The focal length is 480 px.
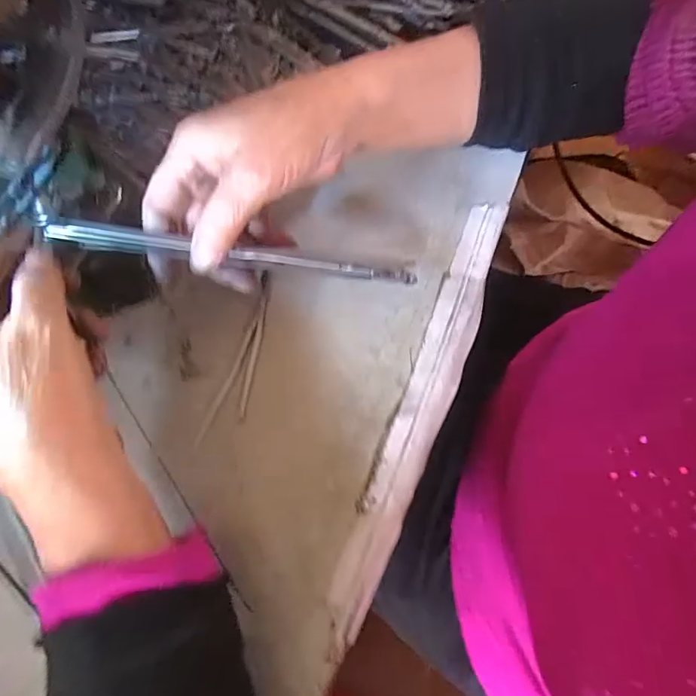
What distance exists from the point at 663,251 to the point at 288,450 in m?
0.221

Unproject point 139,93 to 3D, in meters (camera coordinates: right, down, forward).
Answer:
(-0.146, -0.178, 0.339)

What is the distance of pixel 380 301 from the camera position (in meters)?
0.288

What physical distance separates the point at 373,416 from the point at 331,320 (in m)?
0.062

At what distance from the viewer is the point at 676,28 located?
252 millimetres

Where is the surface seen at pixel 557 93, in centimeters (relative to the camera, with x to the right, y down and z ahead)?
(12.2, -14.9, 28.2)

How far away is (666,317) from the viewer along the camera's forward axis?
0.225m

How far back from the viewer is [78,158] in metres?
0.299

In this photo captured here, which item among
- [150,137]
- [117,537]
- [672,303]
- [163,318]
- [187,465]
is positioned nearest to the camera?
[117,537]

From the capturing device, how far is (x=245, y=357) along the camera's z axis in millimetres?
280

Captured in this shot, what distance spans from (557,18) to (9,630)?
420 millimetres

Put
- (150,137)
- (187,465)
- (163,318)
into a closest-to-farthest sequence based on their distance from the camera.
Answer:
(187,465)
(163,318)
(150,137)

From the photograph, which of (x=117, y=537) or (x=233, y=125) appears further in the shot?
(x=233, y=125)

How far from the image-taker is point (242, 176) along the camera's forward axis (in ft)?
0.746

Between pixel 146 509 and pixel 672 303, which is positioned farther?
pixel 672 303

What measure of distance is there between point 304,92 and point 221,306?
0.408ft

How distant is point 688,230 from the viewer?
0.236m

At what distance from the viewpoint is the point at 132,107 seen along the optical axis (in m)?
0.335

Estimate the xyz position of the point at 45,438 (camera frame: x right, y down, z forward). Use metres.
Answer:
(-0.107, 0.032, 0.172)

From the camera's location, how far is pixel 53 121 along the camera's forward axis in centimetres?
23.6

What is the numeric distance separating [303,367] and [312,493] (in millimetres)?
70

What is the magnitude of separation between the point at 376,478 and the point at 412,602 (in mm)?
182

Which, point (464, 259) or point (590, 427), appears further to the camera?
point (464, 259)
